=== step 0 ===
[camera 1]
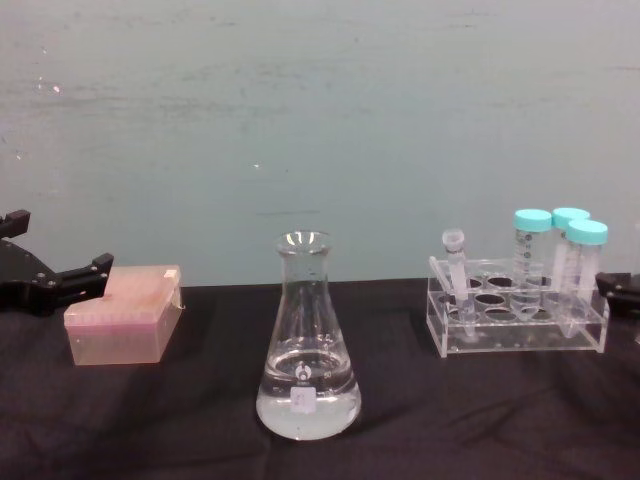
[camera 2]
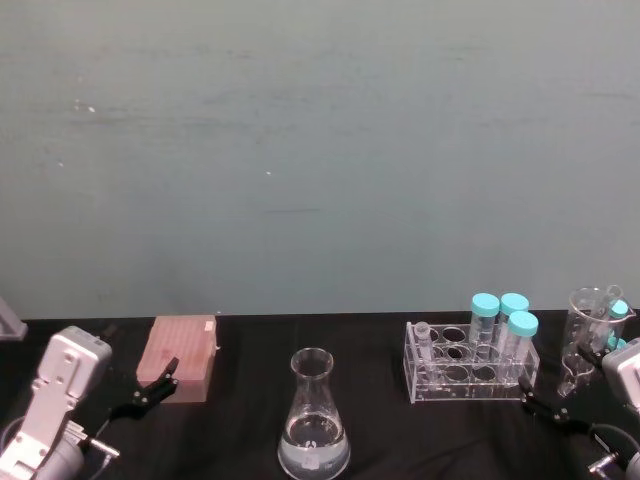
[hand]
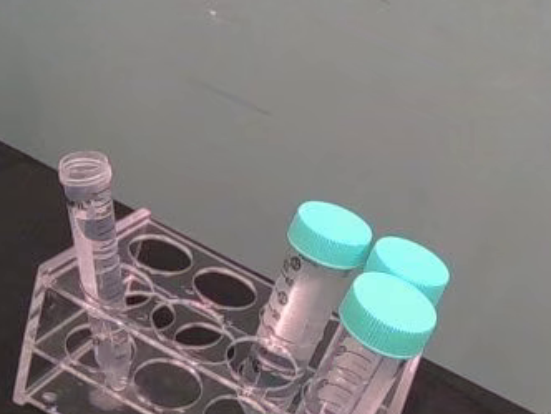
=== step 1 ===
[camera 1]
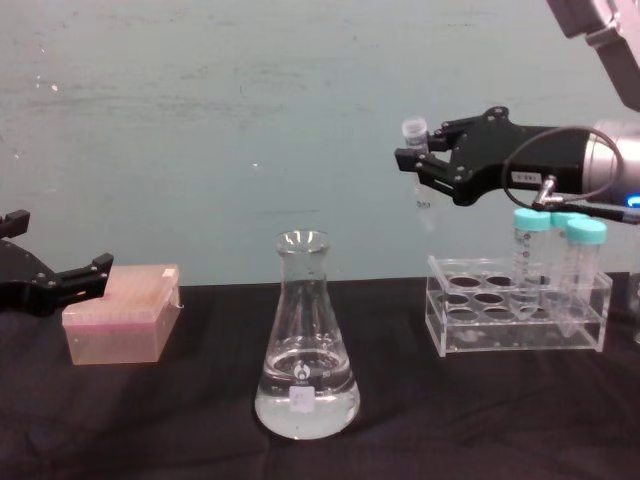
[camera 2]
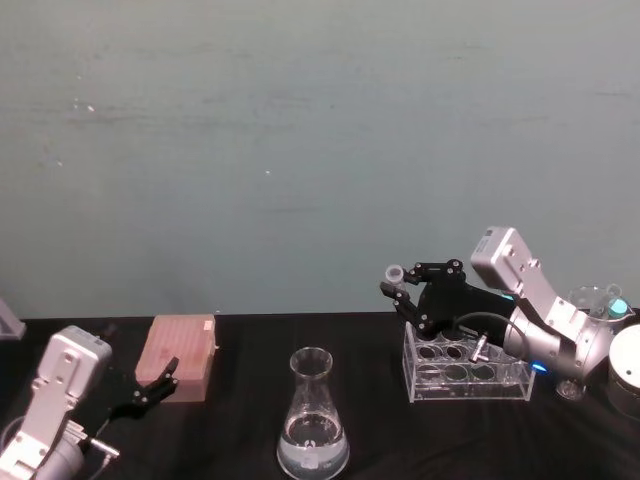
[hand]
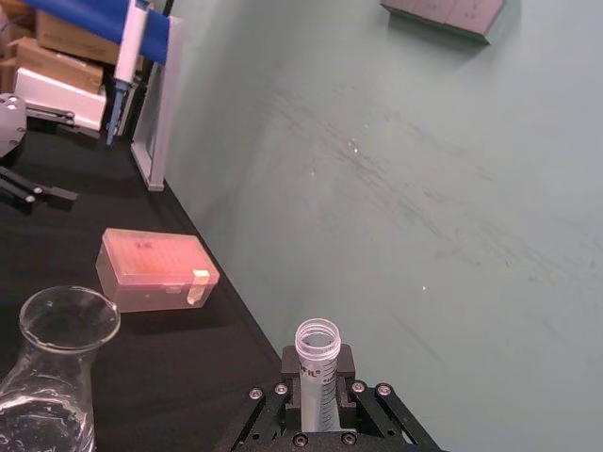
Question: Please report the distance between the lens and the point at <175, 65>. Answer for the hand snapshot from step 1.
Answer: 59.6cm.

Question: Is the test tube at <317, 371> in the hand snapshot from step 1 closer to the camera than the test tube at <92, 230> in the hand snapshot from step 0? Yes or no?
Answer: Yes.

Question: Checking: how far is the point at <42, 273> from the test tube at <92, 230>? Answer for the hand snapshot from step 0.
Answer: 3.1cm.

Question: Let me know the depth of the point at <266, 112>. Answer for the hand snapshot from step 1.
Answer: 106.4cm.

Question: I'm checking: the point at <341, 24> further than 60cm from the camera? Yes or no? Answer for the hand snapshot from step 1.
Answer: Yes.

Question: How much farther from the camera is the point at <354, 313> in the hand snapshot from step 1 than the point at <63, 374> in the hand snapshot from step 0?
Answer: 50.4cm.

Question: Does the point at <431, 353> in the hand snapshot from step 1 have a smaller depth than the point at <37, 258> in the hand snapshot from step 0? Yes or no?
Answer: No.

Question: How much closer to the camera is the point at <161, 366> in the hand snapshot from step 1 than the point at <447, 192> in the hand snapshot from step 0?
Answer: 37.9cm.

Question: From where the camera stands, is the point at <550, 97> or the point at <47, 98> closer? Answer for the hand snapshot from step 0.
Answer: The point at <550, 97>.

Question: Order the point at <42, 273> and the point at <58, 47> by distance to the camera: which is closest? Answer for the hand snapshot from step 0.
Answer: The point at <42, 273>.

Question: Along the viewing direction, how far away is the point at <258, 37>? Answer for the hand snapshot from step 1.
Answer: 111.4cm.

